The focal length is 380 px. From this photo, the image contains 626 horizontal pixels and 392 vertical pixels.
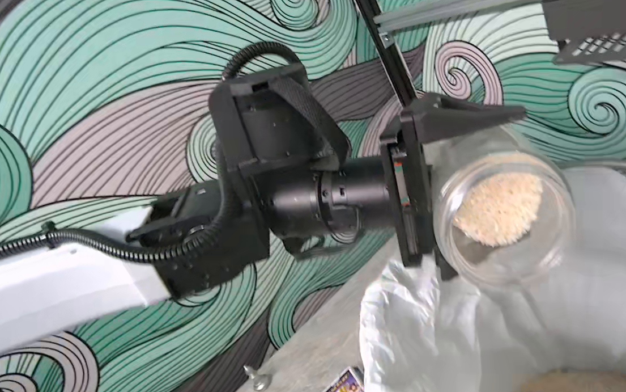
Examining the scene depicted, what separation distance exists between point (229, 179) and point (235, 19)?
1.782 feet

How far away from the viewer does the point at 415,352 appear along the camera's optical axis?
286 millimetres

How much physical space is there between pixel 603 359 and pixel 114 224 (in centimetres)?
49.1

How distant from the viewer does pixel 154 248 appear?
277 millimetres

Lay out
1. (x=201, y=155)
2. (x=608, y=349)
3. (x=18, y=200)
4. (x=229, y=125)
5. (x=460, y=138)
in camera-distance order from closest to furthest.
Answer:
(x=460, y=138) < (x=229, y=125) < (x=608, y=349) < (x=18, y=200) < (x=201, y=155)

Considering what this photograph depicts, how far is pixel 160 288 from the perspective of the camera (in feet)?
0.91

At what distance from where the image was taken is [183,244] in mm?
272

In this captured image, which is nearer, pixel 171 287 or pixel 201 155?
pixel 171 287

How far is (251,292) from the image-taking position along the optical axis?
0.83 metres

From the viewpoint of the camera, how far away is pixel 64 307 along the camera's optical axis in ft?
0.98

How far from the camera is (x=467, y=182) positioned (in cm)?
19.8

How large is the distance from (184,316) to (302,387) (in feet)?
0.84

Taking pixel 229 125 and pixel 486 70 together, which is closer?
pixel 229 125

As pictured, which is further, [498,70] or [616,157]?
[498,70]

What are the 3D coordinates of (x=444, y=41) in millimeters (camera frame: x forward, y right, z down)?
(681, 247, -271)

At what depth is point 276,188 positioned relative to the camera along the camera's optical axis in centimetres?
28.2

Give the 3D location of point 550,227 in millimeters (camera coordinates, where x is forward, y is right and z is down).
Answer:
(192, 135, 17)

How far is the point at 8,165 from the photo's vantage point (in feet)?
2.15

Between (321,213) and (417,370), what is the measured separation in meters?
0.13

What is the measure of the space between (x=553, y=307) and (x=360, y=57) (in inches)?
24.99

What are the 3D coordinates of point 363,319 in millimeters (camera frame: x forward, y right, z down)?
(285, 40, 86)

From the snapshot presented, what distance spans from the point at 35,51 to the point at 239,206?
0.52 meters

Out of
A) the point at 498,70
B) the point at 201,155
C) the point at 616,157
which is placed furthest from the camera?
the point at 201,155
